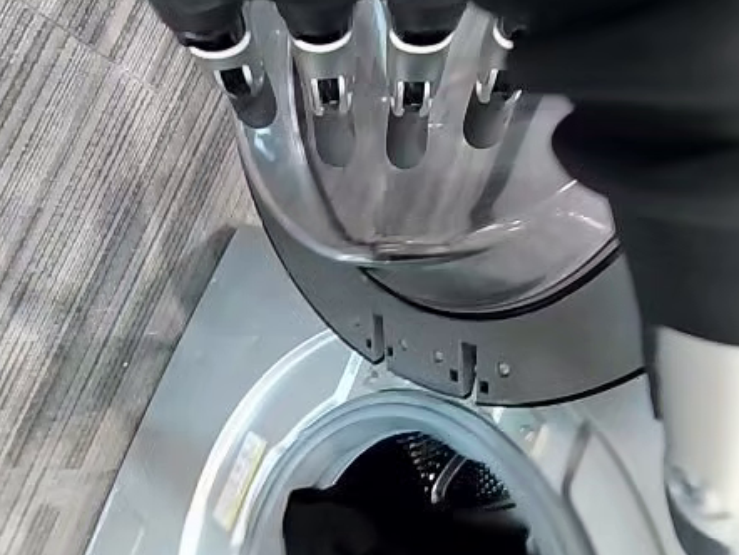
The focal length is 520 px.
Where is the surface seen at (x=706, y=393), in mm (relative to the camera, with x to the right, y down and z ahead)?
(46, 16, 71)

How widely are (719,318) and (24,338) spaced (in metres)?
0.676

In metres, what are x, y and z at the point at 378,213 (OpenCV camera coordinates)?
(0.006, -0.046, 0.369)

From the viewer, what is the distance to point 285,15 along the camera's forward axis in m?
0.098

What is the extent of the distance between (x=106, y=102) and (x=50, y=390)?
13.16 inches

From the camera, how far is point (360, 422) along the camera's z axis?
0.506 metres

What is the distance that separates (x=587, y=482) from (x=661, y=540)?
5.1 cm

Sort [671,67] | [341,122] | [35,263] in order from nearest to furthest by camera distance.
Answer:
1. [671,67]
2. [341,122]
3. [35,263]

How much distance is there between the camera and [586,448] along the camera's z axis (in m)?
0.357

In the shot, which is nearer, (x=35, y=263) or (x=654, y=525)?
(x=654, y=525)

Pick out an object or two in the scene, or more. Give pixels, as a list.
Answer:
- dark garment (355, 544)

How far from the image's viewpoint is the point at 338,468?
1.742ft

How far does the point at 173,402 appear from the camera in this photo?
0.638m

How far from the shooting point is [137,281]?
0.653 m

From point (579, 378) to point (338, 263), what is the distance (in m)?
0.228

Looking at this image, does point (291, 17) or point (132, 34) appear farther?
point (132, 34)

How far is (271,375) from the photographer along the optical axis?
0.552 meters

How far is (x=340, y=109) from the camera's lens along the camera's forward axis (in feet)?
0.496
